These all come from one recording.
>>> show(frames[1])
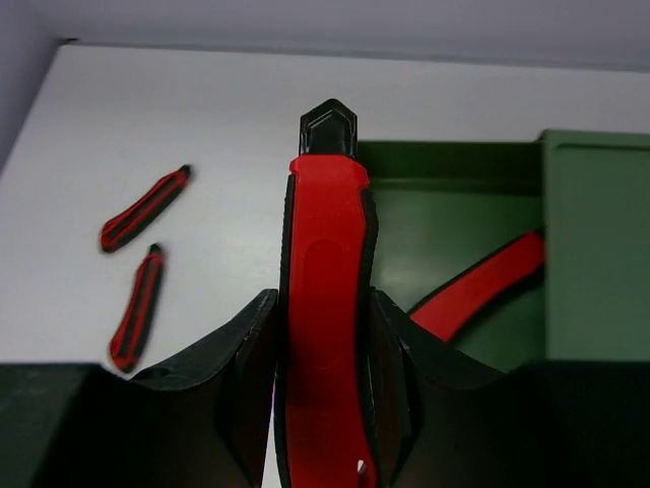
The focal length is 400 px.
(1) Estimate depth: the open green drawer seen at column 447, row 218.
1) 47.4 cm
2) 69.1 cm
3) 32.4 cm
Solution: 3) 32.4 cm
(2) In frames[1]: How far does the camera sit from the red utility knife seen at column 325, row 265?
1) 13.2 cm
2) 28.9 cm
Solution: 1) 13.2 cm
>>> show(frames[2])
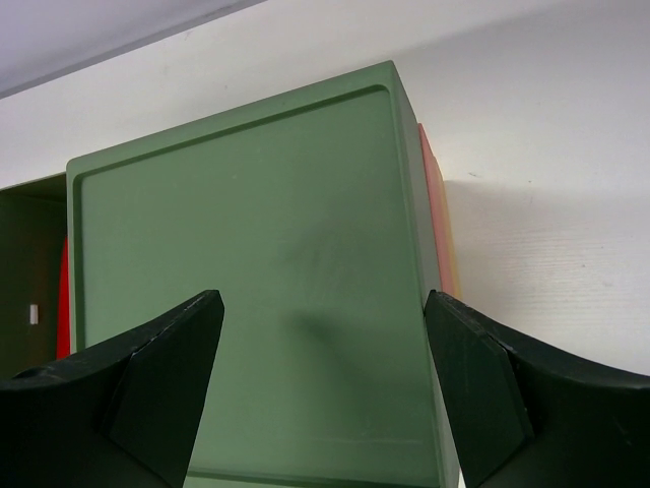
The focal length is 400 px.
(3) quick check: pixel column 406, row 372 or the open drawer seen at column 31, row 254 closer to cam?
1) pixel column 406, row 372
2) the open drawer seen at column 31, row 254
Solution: 1) pixel column 406, row 372
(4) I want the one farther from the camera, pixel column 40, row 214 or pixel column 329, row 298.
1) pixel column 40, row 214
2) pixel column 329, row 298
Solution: 1) pixel column 40, row 214
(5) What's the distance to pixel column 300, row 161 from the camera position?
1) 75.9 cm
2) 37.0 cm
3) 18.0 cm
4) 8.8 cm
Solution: 3) 18.0 cm
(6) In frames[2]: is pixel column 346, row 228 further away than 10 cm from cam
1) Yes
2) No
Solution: 1) Yes
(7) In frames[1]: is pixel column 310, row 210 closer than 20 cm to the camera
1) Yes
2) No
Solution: 1) Yes
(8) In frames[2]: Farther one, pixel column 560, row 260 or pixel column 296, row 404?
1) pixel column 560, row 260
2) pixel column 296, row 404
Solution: 1) pixel column 560, row 260
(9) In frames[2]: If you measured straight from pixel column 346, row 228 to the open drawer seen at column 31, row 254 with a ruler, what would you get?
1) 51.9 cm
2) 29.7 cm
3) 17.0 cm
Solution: 2) 29.7 cm
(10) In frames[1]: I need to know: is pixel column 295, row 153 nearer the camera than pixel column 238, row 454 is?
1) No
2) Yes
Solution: 1) No
